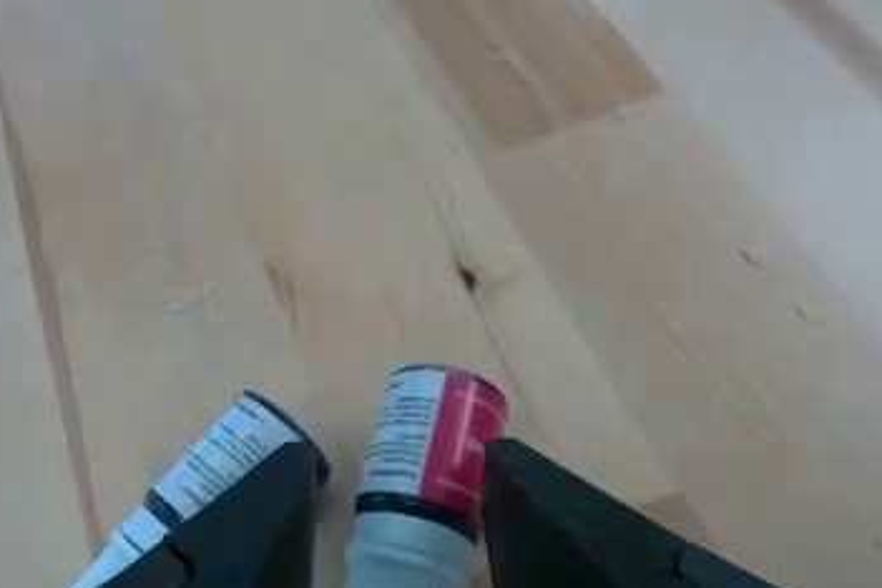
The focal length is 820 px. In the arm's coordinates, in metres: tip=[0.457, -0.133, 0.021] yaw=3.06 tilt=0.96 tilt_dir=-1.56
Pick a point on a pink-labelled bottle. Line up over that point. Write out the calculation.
Pink-labelled bottle: pixel (418, 496)
Going straight down, the gripper lands at: (406, 488)
Offset right in the picture: about 0.001 m
Offset up in the picture: about -0.001 m
Picture right, in the arm's axes = (cos(yaw), sin(yaw)) = (cos(3.06), sin(3.06)) = (-0.997, 0.082)
Picture up, in the arm's axes = (-sin(yaw), cos(yaw)) = (-0.082, -0.997)
Move = offset right * picture right + offset up * picture up = 0.001 * (-0.997, 0.082) + (-0.001) * (-0.082, -0.997) = (-0.001, 0.001) m
Goal = tip + move = (0.457, -0.133) + (-0.001, 0.001) = (0.456, -0.132) m
Distance to move = sqrt((-0.001)^2 + 0.001^2) = 0.001 m
Already lined up (within 0.02 m)? 0.001 < 0.02, so yes
